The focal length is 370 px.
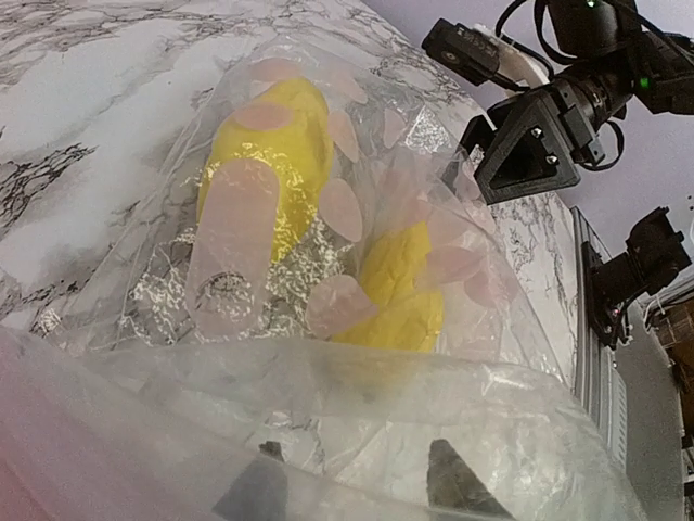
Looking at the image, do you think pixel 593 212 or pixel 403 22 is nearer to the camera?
pixel 403 22

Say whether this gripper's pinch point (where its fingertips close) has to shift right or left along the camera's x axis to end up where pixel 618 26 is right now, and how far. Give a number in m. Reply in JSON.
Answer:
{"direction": "right", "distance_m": 0.202}

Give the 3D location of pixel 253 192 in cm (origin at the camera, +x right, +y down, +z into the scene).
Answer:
(-4.0, -3.0, 13.9)

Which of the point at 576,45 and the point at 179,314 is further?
the point at 576,45

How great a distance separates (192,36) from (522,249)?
370 millimetres

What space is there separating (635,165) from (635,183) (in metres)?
0.04

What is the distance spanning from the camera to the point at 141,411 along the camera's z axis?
0.11 metres

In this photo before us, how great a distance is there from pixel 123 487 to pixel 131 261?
9.3 cm

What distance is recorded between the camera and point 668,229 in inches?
13.42

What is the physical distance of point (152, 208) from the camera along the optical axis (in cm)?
15.6

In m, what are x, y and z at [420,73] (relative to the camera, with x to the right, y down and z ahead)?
(0.093, -0.273, 0.460)

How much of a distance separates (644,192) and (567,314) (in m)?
0.40

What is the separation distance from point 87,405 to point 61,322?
3.4 cm

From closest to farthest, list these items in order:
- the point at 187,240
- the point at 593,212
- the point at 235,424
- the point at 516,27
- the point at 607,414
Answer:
the point at 235,424 → the point at 187,240 → the point at 607,414 → the point at 516,27 → the point at 593,212

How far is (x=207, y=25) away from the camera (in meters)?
0.25

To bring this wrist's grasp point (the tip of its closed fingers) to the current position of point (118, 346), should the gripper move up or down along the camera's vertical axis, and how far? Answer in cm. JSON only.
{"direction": "up", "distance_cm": 2.2}

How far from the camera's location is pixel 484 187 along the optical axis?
8.76 inches

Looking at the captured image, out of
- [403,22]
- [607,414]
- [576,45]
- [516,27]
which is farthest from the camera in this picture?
[403,22]

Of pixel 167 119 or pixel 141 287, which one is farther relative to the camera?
pixel 167 119

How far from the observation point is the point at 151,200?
15.7 cm

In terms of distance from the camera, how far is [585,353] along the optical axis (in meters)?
0.34

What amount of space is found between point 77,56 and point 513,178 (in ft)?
1.00

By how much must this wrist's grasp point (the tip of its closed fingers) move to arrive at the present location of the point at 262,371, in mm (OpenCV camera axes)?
(-39, -9, 54)

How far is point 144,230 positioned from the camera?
149mm

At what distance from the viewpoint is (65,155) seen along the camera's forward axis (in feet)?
0.45

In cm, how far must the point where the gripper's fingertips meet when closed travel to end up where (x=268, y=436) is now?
5.9

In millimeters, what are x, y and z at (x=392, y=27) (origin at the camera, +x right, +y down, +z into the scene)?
(64, -403, 523)
